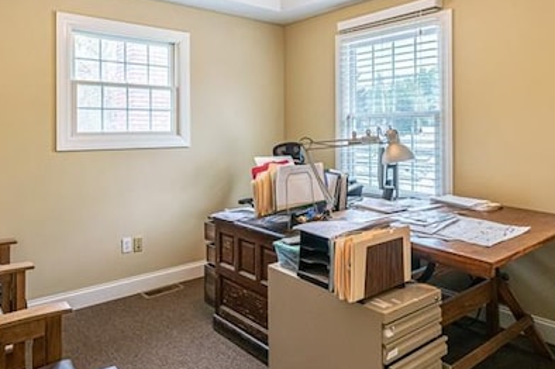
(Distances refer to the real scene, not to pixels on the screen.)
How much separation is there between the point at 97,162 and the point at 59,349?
1.83 metres

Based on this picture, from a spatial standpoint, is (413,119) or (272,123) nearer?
(413,119)

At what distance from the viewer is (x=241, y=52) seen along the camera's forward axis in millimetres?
3980

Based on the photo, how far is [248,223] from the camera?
251 cm

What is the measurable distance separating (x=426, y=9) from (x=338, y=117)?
117cm

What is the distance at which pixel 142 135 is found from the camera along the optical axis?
3.41m

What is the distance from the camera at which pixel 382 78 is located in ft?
11.5

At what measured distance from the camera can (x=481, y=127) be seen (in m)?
2.96

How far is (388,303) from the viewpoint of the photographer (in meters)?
1.65

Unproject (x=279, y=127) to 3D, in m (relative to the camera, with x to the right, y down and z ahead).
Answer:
(0.02, -0.62, 4.37)

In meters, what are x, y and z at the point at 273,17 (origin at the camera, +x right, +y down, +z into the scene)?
(-0.04, -1.66, 3.99)

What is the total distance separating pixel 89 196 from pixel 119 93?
0.86 metres

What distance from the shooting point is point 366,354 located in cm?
164

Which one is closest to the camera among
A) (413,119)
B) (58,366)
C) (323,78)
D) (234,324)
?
(58,366)

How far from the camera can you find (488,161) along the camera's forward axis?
2948mm

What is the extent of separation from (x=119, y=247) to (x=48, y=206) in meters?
0.64

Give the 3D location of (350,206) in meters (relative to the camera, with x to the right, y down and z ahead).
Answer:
(0.49, 0.14, 2.85)

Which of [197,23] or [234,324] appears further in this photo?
[197,23]

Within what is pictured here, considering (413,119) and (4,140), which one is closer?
(4,140)

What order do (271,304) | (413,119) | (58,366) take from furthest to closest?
(413,119), (271,304), (58,366)

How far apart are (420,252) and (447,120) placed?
1566 millimetres

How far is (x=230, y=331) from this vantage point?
270 centimetres

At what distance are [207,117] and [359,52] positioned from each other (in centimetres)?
150
